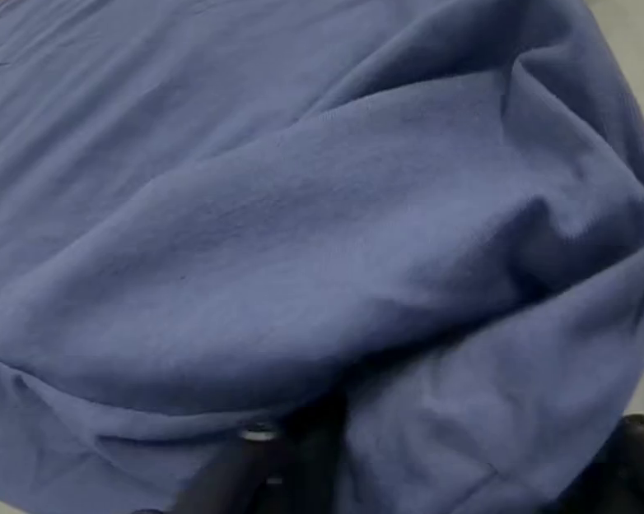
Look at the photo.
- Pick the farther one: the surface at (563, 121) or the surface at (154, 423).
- The surface at (154, 423)
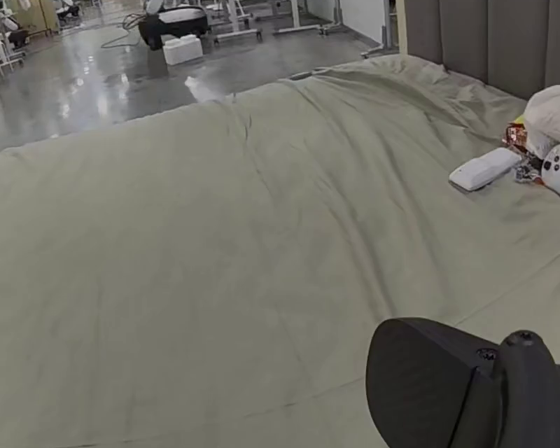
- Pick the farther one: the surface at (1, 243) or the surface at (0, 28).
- The surface at (0, 28)
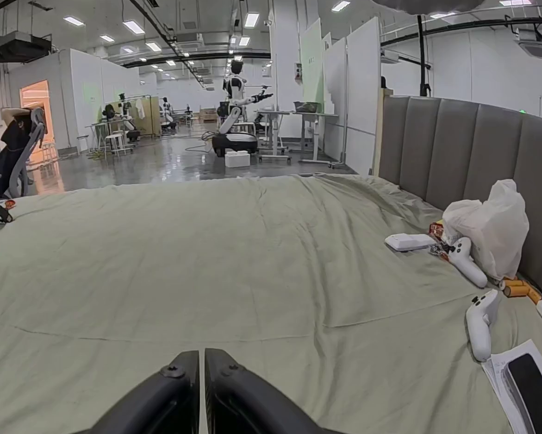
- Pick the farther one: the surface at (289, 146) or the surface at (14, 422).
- The surface at (289, 146)
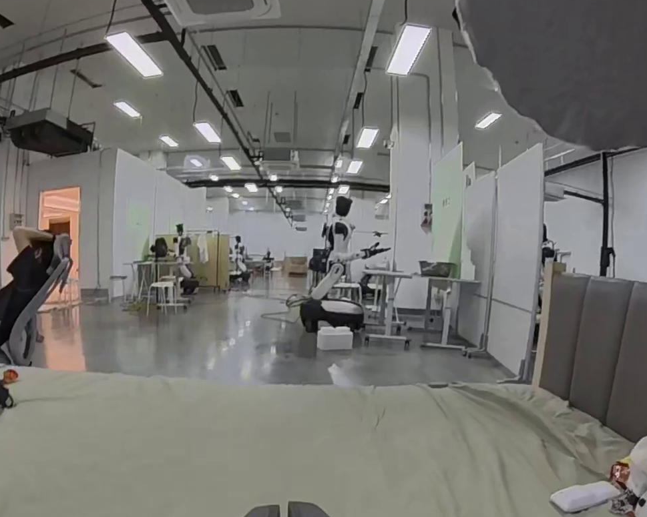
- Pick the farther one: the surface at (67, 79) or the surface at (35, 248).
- The surface at (67, 79)
